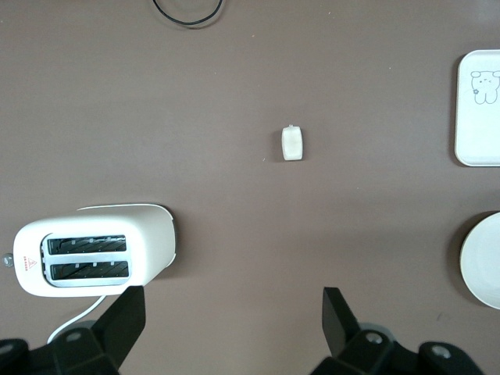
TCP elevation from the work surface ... 45 centimeters
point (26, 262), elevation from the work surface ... 16 centimeters
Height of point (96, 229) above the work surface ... 15 centimeters
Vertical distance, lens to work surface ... 61 centimeters
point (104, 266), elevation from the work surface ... 11 centimeters
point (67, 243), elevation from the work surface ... 12 centimeters
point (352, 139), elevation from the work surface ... 0 centimeters
